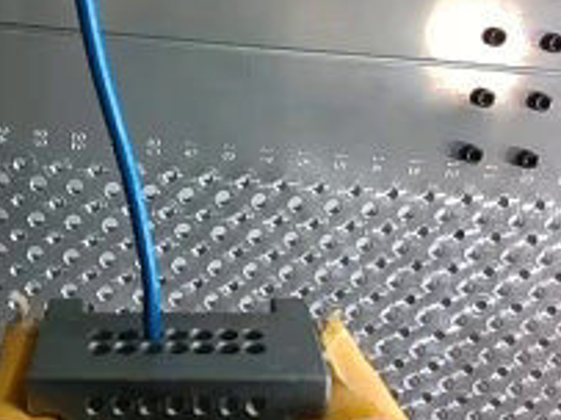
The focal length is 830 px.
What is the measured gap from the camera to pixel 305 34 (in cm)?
43.0

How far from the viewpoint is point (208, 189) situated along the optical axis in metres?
0.445

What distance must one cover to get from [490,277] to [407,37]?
0.469 ft

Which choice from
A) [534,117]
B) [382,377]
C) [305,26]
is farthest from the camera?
[382,377]

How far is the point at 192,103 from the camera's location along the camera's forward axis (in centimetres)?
43.1

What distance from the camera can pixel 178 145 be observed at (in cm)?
43.6

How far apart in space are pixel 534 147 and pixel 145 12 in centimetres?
21.7

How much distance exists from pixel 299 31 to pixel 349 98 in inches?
1.71

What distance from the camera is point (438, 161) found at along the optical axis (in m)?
0.460

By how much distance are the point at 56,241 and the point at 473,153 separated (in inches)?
8.94

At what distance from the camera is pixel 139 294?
46.5cm

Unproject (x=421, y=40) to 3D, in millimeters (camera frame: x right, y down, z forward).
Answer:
(70, -86, 440)

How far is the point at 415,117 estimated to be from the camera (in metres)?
0.451

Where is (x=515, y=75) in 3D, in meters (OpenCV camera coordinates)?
(0.119, -0.069, 0.452)

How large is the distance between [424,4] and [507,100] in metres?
0.068

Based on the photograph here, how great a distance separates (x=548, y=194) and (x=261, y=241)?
6.13 inches

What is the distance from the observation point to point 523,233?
1.571 feet

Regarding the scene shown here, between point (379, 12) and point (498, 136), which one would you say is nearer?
point (379, 12)

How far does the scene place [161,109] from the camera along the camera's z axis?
0.430 m

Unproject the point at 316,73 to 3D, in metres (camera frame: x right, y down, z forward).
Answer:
(0.018, -0.070, 0.436)

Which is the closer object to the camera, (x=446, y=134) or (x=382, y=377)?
(x=446, y=134)

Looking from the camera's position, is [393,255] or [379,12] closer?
[379,12]

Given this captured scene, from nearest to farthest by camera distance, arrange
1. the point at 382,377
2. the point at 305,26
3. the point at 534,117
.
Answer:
the point at 305,26 → the point at 534,117 → the point at 382,377
